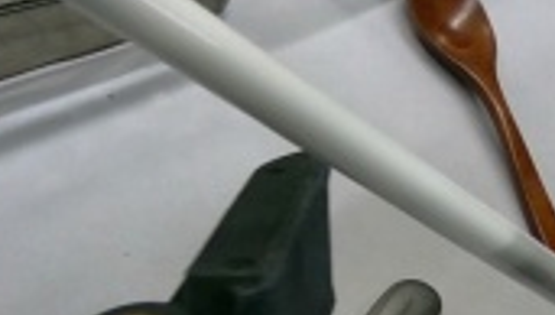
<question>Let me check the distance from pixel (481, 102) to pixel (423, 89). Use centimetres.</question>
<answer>The distance is about 2.9 centimetres.</answer>
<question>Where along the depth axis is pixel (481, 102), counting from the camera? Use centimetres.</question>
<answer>It's 29.7 centimetres away.</answer>
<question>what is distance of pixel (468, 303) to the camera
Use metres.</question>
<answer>I'd estimate 0.233 metres.</answer>
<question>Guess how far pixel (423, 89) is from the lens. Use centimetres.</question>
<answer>29.0 centimetres from the camera.</answer>
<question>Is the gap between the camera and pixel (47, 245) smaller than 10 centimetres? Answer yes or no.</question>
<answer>no</answer>
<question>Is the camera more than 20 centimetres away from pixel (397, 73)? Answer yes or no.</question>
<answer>yes</answer>
